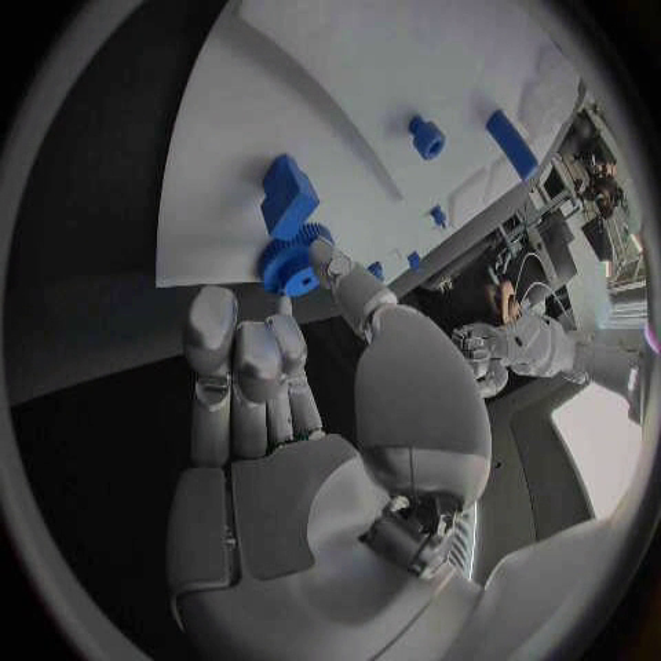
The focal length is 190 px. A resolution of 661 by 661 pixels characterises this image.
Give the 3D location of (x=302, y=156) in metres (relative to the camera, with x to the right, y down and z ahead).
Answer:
(-0.010, -0.064, 0.071)

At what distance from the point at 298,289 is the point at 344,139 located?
92 millimetres

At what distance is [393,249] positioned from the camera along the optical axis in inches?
9.02

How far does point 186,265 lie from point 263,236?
49 millimetres

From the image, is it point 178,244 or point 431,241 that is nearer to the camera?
point 178,244

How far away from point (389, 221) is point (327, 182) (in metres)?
0.091

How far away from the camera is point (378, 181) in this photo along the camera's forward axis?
0.347 ft

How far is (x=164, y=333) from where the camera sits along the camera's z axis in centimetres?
13.5

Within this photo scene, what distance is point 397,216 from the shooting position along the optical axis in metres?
0.158

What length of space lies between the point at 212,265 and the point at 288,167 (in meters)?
0.073

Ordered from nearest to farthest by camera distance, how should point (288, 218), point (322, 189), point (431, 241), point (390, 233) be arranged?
1. point (288, 218)
2. point (322, 189)
3. point (390, 233)
4. point (431, 241)

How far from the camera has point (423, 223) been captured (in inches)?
7.72

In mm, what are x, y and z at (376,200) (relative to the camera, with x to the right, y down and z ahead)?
(39, -78, 124)

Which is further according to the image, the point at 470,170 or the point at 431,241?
the point at 431,241

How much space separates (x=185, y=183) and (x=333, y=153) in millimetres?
69

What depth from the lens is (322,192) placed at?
3.80 inches

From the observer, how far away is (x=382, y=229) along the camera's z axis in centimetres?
16.7

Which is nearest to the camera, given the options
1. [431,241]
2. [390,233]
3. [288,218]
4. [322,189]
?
[288,218]

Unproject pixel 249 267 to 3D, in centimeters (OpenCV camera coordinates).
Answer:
(-5.5, -3.6, 12.6)

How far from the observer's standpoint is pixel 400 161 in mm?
82

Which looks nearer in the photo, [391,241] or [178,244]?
[178,244]

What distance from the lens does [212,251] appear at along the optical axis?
0.304 ft
